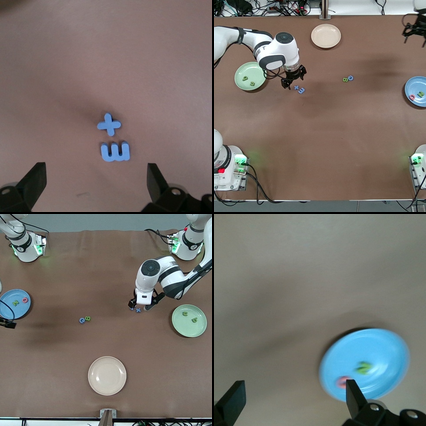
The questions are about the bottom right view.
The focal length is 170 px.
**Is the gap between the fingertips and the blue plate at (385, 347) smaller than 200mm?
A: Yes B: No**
B

